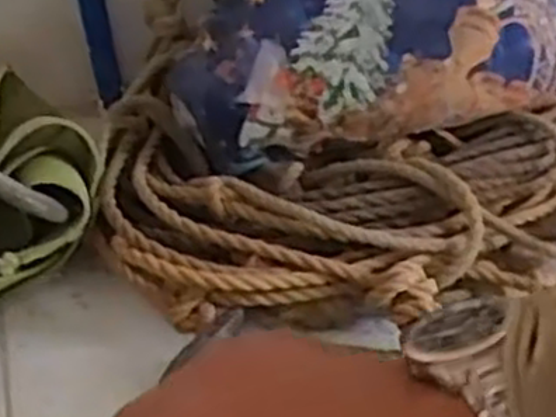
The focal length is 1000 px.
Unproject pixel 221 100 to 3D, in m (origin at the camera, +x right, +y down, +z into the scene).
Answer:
(-0.035, -0.067, 0.611)

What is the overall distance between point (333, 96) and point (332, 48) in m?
0.030

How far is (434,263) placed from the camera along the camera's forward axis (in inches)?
22.93

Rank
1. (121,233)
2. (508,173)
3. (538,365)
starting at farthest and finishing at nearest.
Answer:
(508,173)
(121,233)
(538,365)

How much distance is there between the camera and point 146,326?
598 millimetres

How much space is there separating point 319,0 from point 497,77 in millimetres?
128

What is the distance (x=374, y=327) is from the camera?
23.57 inches

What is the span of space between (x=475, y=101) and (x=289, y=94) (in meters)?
0.125

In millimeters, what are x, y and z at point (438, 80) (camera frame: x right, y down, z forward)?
(101, -80, 625)

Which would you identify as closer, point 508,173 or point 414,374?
point 414,374

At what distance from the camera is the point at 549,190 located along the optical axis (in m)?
0.654

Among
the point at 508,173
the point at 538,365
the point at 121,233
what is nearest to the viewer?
the point at 538,365

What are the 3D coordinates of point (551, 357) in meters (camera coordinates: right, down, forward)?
(0.086, 0.047, 0.318)

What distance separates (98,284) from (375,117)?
20.2 cm

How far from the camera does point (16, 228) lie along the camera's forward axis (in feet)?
1.940

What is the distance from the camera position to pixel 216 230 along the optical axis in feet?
1.880

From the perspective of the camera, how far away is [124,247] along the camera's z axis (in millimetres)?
573

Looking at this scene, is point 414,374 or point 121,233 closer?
point 414,374

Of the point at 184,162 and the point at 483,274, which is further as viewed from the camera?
the point at 184,162

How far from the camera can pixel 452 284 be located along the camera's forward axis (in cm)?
58.4

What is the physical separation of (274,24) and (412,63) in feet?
0.291

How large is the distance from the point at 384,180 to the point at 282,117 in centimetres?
7.3

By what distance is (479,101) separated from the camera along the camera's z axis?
64.4cm
